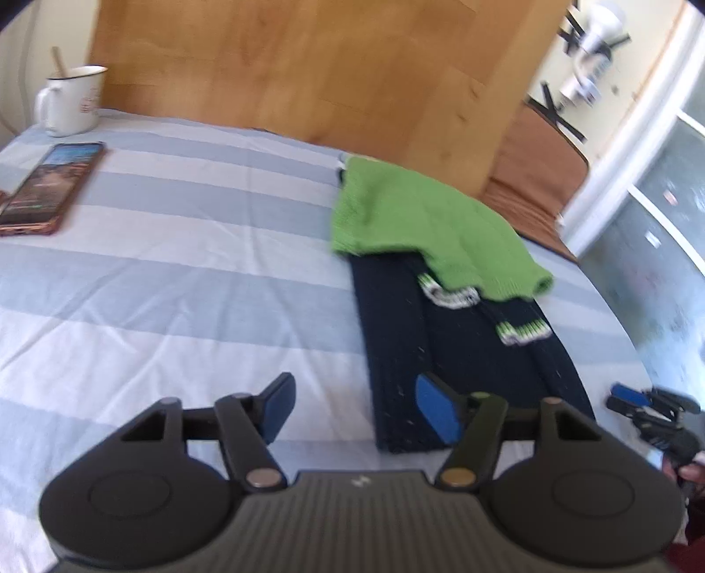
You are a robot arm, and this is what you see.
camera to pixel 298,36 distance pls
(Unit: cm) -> 33
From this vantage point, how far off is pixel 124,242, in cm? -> 19
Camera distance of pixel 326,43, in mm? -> 346
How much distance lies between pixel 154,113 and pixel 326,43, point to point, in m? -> 0.26
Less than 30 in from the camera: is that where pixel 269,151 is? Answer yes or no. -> Yes.
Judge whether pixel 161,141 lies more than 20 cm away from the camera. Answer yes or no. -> Yes.
